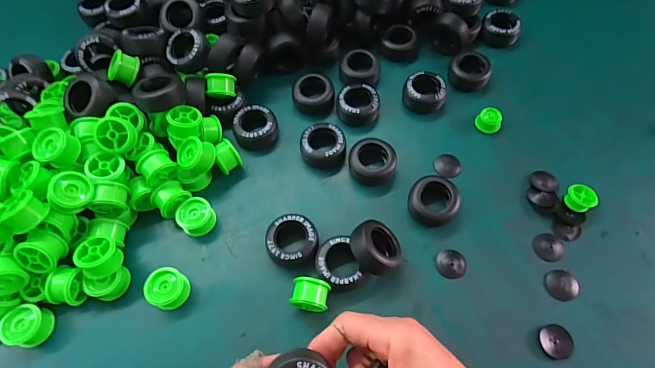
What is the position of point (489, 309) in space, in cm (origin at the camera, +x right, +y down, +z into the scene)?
(14.8, 11.5, 35.2)

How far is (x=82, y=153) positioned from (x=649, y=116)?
611mm

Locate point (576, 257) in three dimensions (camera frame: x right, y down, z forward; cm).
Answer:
(23.9, 7.0, 36.9)

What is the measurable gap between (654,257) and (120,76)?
22.18 inches

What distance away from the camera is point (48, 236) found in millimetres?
349

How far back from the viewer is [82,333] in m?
0.358

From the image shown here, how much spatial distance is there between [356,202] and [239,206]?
123 mm

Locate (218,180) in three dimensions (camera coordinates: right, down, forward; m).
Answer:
(-0.117, -0.004, 0.426)

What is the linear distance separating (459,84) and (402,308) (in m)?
0.274

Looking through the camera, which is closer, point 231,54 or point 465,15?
point 231,54

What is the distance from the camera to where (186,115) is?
0.403 meters

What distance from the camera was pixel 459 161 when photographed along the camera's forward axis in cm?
42.7

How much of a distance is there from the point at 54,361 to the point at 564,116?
58.0 centimetres

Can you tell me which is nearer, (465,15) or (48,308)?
(48,308)

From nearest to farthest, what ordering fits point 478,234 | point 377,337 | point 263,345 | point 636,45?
point 377,337
point 263,345
point 478,234
point 636,45

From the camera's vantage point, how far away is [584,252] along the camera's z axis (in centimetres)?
37.2

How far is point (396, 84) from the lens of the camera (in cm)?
48.6

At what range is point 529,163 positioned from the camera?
422 millimetres

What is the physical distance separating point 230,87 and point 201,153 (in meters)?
0.099

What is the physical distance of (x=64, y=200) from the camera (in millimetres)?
351

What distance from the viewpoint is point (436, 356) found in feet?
0.785

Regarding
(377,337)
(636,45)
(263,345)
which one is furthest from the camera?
(636,45)

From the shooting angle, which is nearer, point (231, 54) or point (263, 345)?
point (263, 345)
